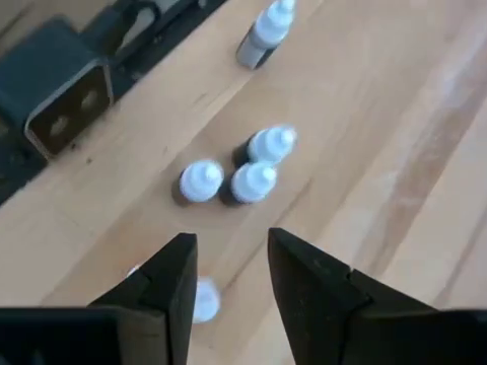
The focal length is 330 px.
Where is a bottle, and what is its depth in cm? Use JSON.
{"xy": [271, 26], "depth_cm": 17.0}
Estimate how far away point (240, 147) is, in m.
0.193
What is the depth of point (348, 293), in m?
0.065
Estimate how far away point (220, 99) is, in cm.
19.7
